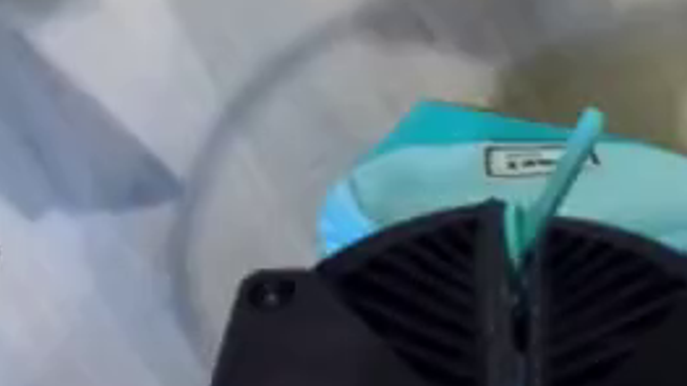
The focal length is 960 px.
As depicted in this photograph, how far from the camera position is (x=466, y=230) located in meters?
0.165

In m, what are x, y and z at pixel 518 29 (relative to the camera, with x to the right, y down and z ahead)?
(0.056, -0.052, 0.300)

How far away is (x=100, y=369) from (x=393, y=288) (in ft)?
0.696

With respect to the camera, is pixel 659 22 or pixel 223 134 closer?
pixel 659 22

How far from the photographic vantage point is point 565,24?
0.975 feet

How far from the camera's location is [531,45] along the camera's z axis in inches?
11.82

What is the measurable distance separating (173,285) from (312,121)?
0.241 ft

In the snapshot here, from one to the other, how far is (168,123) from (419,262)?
0.590 ft

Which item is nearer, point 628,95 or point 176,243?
point 628,95

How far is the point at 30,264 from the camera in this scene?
342 mm

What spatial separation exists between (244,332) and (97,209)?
0.203 meters

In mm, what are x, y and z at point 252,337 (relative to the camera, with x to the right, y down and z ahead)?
(-13, 21, 142)

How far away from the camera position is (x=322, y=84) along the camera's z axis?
1.030 ft

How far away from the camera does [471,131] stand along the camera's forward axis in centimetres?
29.8

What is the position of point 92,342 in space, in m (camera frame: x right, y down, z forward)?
(-0.083, 0.050, 0.344)

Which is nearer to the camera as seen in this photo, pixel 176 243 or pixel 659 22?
pixel 659 22

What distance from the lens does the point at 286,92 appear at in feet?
1.038

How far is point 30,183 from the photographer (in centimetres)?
33.6

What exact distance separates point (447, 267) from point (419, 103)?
15.5cm

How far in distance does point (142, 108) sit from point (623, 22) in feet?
0.518

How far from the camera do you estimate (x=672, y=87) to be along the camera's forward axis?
0.296 meters
